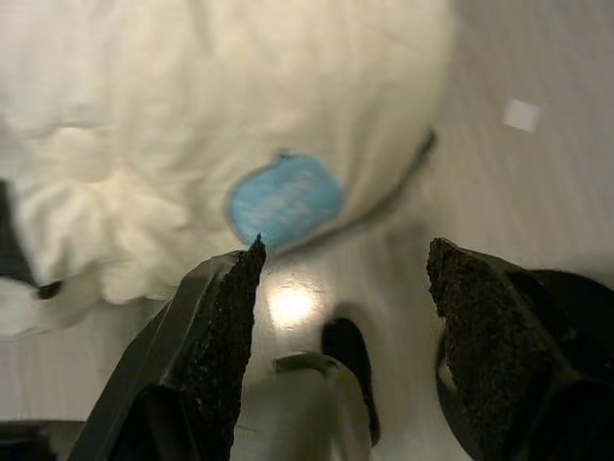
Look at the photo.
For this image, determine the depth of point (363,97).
Approx. 235 mm
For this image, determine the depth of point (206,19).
Approx. 215 mm
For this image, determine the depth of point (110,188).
Approx. 250 mm
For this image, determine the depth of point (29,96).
Approx. 226 mm
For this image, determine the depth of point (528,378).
Approx. 66 mm
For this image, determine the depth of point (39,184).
Approx. 242 mm
